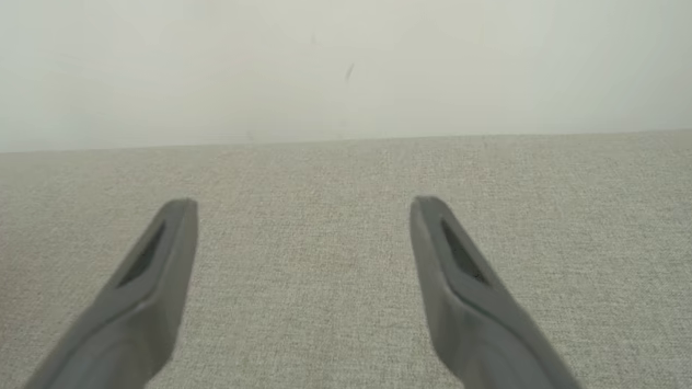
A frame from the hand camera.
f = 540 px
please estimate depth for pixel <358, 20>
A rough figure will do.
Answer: That's 19in.
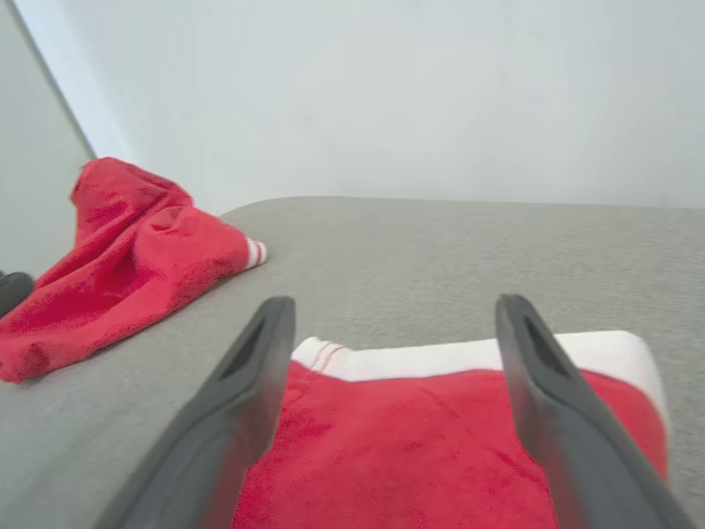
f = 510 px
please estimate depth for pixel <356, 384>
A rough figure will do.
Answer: That's 8in.
